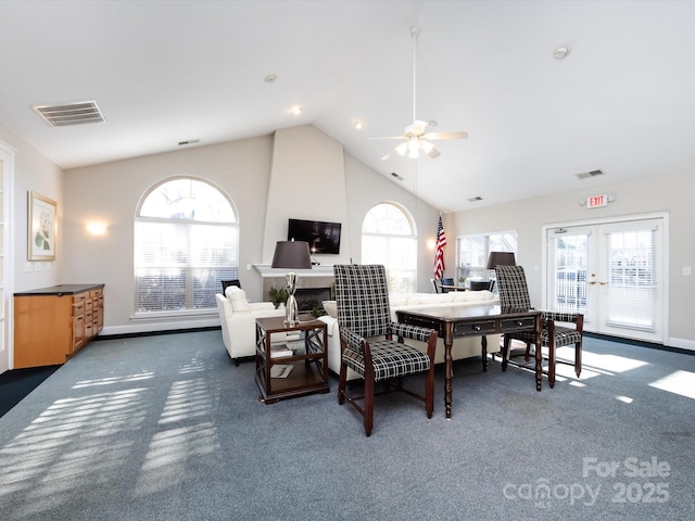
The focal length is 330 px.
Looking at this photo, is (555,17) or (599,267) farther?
(599,267)

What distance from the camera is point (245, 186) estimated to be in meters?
6.57

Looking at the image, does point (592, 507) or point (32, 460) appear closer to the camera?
point (592, 507)

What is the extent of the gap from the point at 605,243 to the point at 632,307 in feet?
3.74

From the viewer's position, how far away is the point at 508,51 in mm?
3953

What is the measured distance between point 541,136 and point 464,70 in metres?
1.69

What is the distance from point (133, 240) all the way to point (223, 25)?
4232 millimetres

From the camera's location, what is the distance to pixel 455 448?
2.18 meters

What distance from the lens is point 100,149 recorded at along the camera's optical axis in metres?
4.84

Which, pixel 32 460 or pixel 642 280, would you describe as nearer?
pixel 32 460

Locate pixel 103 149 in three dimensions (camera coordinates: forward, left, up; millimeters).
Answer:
(4875, 3642, 1663)

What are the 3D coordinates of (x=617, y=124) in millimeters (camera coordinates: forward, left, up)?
(4445, -3676, 1856)

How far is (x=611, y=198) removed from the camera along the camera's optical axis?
554cm

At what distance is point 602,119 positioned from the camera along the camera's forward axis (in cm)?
444

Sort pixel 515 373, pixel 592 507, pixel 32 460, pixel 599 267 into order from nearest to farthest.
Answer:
pixel 592 507, pixel 32 460, pixel 515 373, pixel 599 267

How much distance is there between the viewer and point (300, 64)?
4133 millimetres

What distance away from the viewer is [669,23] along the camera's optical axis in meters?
3.13

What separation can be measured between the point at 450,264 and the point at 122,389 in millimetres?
7572

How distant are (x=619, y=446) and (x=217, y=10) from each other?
448 cm

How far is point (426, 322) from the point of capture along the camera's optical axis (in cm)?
300

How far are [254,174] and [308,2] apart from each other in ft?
13.0

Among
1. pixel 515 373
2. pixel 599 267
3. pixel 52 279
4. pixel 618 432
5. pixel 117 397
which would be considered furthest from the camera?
pixel 599 267

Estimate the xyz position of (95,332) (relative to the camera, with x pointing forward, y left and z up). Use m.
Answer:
(5.02, 3.88, -1.11)
